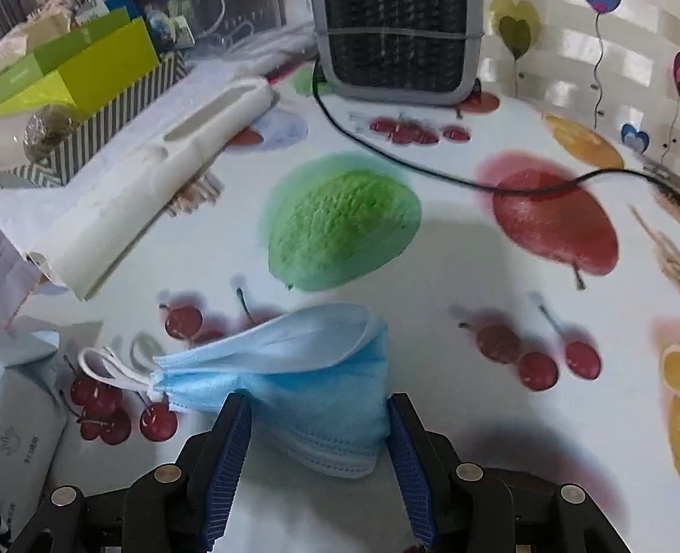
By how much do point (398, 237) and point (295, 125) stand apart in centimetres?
13.1

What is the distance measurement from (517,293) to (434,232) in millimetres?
50

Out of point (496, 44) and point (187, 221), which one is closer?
point (187, 221)

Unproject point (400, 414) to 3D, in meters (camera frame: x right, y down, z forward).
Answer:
(0.019, 0.041, 0.102)

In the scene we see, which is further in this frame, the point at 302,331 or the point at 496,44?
the point at 496,44

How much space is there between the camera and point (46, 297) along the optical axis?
6.76 inches

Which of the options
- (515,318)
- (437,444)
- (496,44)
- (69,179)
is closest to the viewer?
(437,444)

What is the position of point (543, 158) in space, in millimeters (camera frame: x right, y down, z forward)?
(138, -82, 209)

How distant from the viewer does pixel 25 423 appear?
0.321 feet

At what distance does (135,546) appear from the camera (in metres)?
0.044

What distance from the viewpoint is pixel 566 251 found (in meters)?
0.161

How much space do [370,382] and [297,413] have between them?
2.5 cm

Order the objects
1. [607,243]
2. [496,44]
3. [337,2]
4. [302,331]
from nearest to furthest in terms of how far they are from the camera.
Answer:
[302,331] → [607,243] → [337,2] → [496,44]

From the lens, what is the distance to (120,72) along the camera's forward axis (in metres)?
0.303

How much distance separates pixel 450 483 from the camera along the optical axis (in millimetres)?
71

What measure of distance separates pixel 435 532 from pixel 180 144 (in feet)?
0.756

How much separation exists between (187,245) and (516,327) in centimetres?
16.7

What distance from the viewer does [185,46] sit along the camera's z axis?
1.230ft

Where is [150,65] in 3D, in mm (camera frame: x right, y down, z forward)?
(-221, -263, 341)

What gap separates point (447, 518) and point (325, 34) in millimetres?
274

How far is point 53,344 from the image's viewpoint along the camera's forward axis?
12.3 centimetres

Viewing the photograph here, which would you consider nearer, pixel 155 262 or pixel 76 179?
pixel 155 262

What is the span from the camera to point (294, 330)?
115mm
